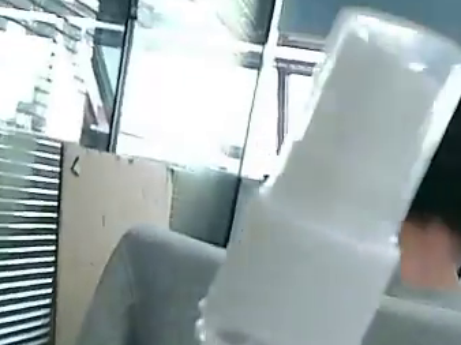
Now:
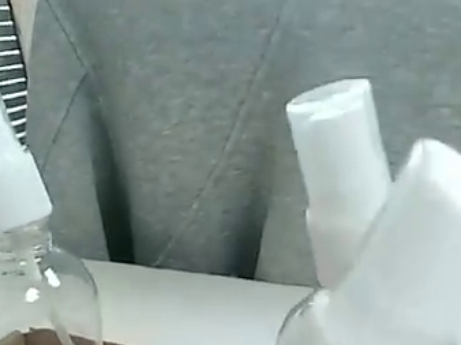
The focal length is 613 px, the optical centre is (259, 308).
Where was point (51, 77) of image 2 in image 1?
[107, 303]
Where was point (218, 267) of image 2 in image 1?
out of view
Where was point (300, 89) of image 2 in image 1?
hidden
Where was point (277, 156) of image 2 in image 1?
out of view
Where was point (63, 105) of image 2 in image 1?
[111, 321]
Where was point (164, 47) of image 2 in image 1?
[194, 299]
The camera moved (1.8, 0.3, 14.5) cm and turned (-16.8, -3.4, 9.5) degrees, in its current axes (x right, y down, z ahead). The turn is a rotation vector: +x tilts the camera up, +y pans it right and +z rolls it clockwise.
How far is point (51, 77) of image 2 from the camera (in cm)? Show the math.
Match in image 1: (107, 303)
Lens distortion: small
With the camera's turn undone = (107, 303) rotated by (16.8, 3.4, -9.5) degrees = (126, 143)
Parallax in x = 126 - 51 = 75 px
Pixels from centre = 126 - 259 = -133 px
Depth = (focal length × move right - pixels from centre × move ahead) / parallax = (613 × 1.8 - (-133) × 14.5) / 75 = (1103.4 - (-1928.5)) / 75 = 3031.9 / 75 = 40.4 cm
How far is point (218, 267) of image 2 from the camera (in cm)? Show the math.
Match in image 1: out of view, so can't triangulate
Depth ≈ 44.7 cm
